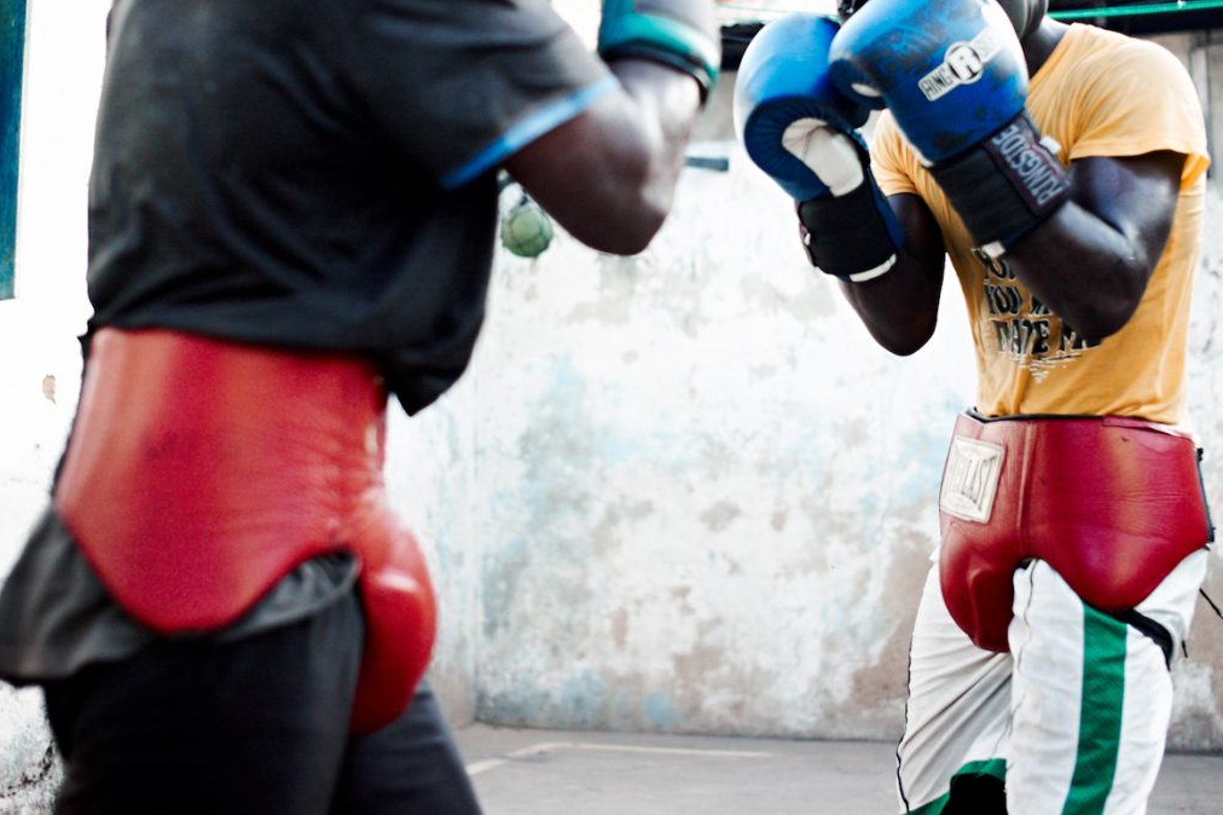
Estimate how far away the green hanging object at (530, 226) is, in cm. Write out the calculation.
Endpoints: (507, 211), (546, 251)
Actual size ≈ 28.0 cm
Size in pixels = √((546 − 507)² + (251 − 211)²) = 56 px
Focal length ≈ 1550 px
Depth = focal length × actual size ÷ size in pixels = 1550 × 28.0 ÷ 56 = 775.0 cm
